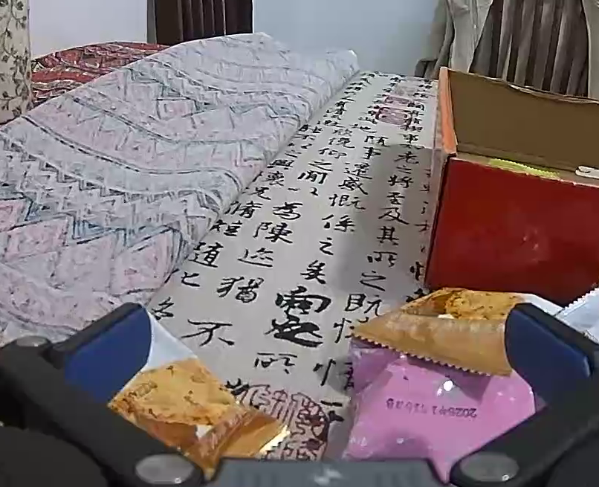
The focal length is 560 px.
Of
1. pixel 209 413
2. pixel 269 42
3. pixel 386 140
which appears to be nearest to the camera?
pixel 209 413

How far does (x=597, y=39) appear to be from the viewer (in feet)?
3.980

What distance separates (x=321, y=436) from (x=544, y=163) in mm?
353

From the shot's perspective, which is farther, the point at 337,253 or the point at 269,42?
the point at 269,42

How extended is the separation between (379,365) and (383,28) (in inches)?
72.79

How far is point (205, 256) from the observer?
289 mm

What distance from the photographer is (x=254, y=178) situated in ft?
1.200

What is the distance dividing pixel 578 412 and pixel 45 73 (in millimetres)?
641

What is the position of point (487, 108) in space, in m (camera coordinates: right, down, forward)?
(0.157, -0.111, 0.435)

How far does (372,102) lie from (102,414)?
53.5 centimetres

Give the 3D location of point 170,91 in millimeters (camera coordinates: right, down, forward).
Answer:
(-116, -132, 473)

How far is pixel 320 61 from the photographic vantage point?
0.606m

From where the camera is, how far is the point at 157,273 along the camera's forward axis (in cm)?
24.8

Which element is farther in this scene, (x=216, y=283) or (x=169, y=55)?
(x=169, y=55)

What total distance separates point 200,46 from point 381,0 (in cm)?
139.9

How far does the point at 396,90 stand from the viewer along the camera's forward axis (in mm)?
639

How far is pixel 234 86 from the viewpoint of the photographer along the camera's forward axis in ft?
1.703

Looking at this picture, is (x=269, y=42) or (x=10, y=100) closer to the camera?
(x=10, y=100)

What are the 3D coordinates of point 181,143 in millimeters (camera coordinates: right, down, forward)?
(-86, -71, 394)

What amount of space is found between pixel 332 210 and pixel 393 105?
26.8 cm

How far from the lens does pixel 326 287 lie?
0.899ft

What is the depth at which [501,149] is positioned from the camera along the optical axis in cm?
44.9

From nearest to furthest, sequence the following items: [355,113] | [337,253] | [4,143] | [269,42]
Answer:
[337,253]
[4,143]
[355,113]
[269,42]
